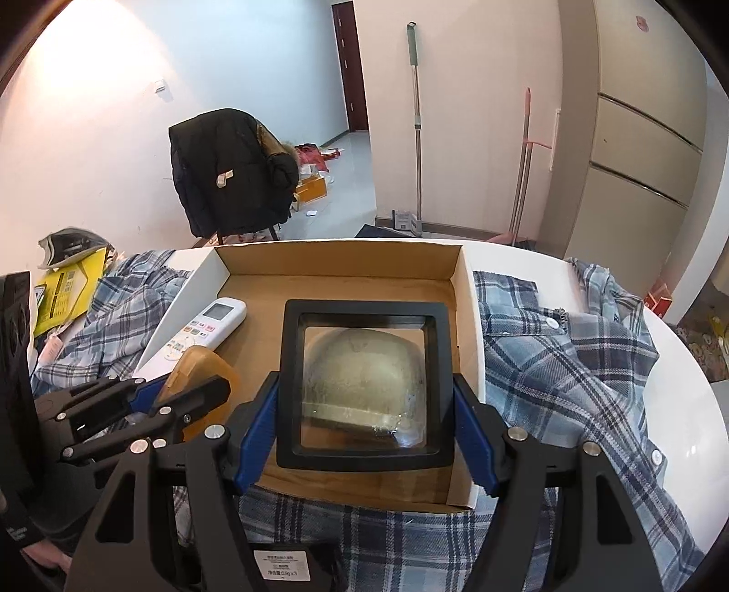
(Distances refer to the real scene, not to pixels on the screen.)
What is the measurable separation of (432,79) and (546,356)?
1.32 m

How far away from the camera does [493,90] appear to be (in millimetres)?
872

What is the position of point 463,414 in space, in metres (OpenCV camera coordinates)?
(0.036, 0.039, 0.090)

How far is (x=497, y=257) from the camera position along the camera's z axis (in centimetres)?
27.1

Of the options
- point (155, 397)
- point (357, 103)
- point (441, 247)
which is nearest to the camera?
point (155, 397)

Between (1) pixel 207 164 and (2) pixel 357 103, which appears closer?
(1) pixel 207 164

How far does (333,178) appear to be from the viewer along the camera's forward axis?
2348mm

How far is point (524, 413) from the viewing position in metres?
0.15

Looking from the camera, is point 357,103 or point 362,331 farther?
point 357,103

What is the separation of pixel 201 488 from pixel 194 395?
94 millimetres

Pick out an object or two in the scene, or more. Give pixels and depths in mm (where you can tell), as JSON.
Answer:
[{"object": "white table", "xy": [675, 391]}, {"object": "blue plaid shirt", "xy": [561, 364], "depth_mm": 155}, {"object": "yellow package", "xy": [69, 288]}]

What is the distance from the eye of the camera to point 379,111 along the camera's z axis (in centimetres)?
114.0

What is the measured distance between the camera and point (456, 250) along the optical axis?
20.7 centimetres

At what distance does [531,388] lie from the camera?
0.15 metres

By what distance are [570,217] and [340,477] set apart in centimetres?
113.2

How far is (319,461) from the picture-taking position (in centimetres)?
9.1

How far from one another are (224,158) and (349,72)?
323.2 centimetres

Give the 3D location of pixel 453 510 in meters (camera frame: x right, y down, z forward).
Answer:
(0.041, 0.094, 0.097)
